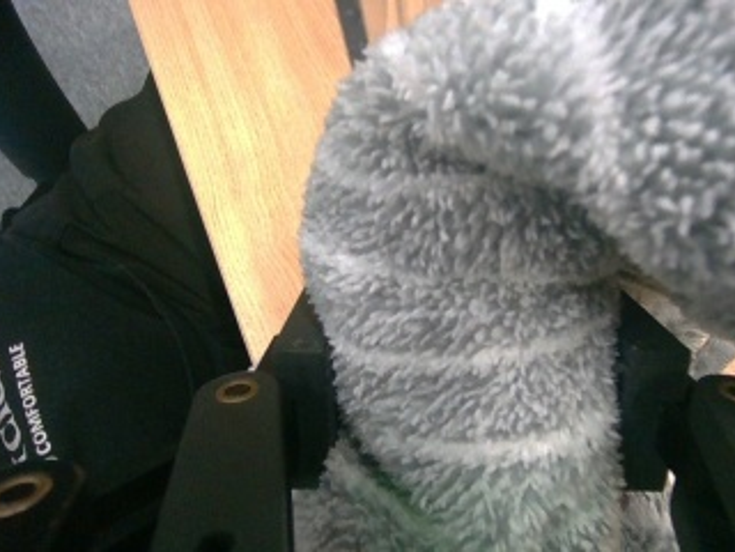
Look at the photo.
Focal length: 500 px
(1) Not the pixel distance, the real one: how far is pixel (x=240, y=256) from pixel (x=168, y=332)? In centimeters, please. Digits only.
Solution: 9.6
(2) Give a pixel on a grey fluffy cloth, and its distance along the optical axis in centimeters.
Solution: (x=501, y=231), 6.4 centimetres
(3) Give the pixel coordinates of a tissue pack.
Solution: not visible
